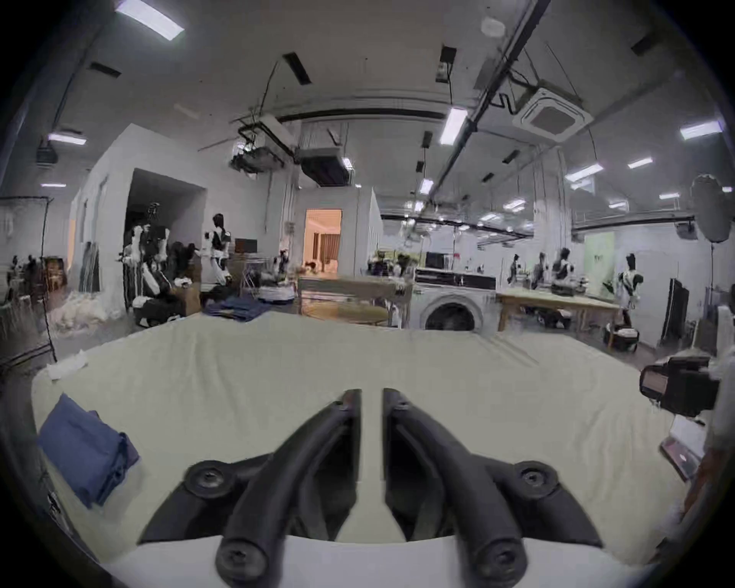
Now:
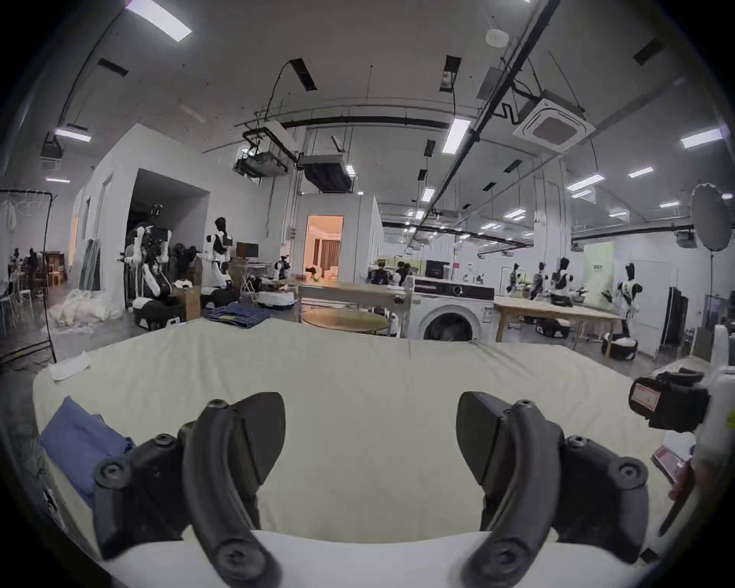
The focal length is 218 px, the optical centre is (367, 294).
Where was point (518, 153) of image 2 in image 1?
[517, 143]
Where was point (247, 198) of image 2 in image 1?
[244, 193]
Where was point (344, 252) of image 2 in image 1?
[344, 245]
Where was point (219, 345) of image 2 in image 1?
[218, 339]
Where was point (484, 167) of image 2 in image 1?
[482, 158]
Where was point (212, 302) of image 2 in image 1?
[212, 299]
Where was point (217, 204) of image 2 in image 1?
[214, 201]
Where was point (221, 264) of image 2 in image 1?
[219, 261]
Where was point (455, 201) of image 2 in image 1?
[454, 193]
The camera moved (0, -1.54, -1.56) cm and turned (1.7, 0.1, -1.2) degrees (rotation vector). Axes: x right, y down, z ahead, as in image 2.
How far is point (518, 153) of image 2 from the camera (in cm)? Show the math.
In image 1: (517, 143)
Lens distortion: too large to triangulate
Depth ≈ 493.8 cm
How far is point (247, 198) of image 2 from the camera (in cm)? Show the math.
In image 1: (244, 193)
Lens distortion: too large to triangulate
Depth ≈ 494.0 cm
